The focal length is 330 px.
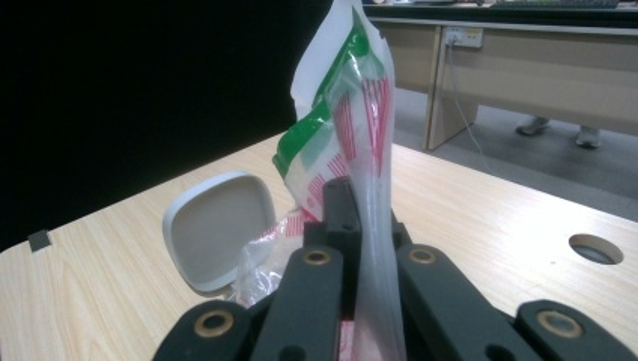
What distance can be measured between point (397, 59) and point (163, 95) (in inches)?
58.65

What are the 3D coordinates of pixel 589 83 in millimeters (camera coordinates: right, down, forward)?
(1109, -398, 1331)

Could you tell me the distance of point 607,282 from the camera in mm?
334

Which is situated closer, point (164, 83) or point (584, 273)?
point (584, 273)

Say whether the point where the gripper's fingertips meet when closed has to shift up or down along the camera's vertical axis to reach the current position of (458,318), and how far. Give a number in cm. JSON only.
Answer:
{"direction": "down", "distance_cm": 1.6}

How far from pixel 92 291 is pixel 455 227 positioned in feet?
1.43

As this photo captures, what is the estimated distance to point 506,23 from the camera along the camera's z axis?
53.06 inches

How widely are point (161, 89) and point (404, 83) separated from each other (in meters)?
1.52

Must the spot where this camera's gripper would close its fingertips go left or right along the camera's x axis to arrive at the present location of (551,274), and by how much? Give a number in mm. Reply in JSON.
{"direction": "right", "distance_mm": 240}

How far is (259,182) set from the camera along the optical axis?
22.4 cm

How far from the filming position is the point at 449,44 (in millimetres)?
1610

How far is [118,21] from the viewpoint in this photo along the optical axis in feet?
1.93

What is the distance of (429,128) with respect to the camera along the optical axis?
1872mm

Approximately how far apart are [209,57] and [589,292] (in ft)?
2.44

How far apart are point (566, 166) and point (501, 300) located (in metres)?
1.82

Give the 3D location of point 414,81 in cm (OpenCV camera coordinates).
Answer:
(54.0, -55.5, 183.8)

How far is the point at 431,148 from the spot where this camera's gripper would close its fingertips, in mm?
1955

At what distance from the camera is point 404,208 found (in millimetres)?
457

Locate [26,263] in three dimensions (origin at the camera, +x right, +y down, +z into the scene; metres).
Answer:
(-0.366, 0.105, 0.407)

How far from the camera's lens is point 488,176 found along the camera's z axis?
20.21 inches

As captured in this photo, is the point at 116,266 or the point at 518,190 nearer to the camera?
the point at 116,266

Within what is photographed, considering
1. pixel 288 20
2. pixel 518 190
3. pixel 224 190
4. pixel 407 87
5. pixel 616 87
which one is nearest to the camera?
pixel 224 190

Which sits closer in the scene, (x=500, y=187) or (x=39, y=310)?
(x=39, y=310)

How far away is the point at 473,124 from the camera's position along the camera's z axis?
2220 mm

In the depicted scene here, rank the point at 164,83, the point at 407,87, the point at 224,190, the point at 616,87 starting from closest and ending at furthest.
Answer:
the point at 224,190, the point at 164,83, the point at 616,87, the point at 407,87

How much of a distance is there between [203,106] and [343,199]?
0.72m

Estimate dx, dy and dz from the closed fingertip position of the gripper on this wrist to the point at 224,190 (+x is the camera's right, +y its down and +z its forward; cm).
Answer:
(-6.8, 0.0, 9.4)
